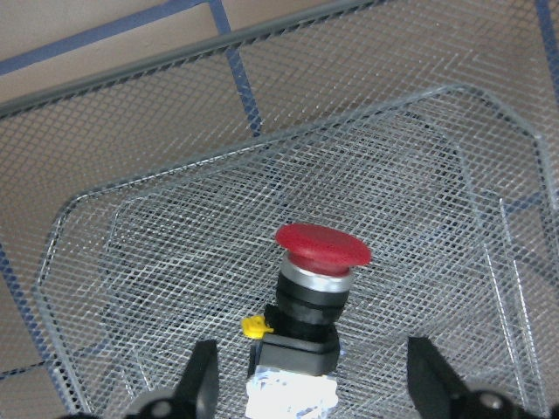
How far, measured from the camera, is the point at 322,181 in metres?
0.32

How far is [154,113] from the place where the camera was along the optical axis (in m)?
0.32

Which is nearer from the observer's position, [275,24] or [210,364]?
[210,364]

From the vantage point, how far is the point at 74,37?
0.31m

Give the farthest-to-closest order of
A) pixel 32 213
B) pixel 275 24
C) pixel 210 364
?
1. pixel 32 213
2. pixel 275 24
3. pixel 210 364

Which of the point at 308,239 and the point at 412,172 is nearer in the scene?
the point at 308,239

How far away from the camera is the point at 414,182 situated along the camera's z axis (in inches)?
12.27

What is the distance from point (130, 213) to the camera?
32.5 centimetres

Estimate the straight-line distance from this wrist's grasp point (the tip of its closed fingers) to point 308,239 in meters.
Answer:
0.06

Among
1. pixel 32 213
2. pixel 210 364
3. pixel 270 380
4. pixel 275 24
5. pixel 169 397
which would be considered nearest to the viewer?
pixel 169 397

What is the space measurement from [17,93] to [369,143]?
0.919 feet

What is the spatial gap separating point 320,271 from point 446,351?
0.591ft

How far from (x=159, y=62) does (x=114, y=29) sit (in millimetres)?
175

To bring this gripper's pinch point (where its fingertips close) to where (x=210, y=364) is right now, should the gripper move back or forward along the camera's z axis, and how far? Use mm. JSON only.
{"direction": "back", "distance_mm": 25}

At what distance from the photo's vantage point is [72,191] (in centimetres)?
33.0

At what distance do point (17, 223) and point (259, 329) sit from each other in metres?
0.25

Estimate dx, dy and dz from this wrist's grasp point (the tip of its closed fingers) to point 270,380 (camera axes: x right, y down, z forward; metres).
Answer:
(-0.017, 0.030, 0.048)

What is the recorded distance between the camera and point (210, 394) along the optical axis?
13.1cm

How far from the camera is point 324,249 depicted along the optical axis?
203 millimetres

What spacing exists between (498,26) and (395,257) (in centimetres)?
19.7

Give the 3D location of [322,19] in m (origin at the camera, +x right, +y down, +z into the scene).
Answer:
(0.019, -0.085, 0.182)

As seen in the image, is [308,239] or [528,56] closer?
[308,239]

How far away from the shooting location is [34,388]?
35.7cm

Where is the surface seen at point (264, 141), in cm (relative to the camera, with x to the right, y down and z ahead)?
(-1.4, -5.4, 32.4)

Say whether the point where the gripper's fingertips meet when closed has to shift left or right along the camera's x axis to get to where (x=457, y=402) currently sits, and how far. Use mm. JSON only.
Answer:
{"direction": "right", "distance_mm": 37}

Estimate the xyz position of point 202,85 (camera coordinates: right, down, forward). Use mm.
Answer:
(-62, -98, 320)

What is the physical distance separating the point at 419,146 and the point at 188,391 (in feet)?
0.85
